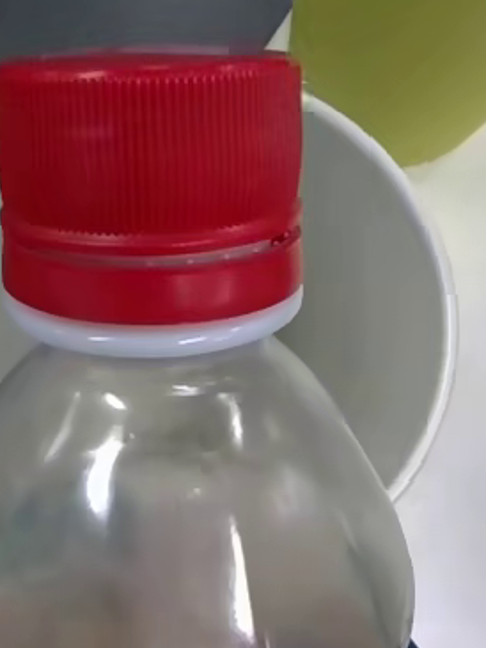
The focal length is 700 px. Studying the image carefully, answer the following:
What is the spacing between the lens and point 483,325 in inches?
20.91

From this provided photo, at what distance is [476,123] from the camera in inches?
19.85

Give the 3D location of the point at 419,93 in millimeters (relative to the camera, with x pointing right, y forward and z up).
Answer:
(102, 439, 134)

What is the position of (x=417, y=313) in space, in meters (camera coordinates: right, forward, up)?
(0.072, 0.303, 0.003)

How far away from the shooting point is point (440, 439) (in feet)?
1.666

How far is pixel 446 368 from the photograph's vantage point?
0.278 metres

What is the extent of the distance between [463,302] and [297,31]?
223 mm

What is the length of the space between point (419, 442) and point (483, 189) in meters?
0.342

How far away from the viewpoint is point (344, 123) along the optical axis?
0.973ft

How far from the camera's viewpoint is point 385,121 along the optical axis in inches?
19.03

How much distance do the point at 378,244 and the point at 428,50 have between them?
13.5cm

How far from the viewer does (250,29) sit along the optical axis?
1448 mm

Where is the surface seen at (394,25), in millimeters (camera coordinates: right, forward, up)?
(76, 383, 151)

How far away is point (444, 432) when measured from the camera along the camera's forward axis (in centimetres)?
51.0

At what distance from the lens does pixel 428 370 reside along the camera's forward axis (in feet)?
0.939
